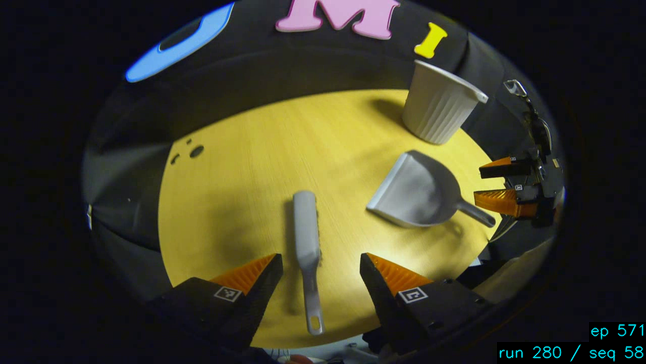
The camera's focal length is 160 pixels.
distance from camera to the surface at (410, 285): 3 inches
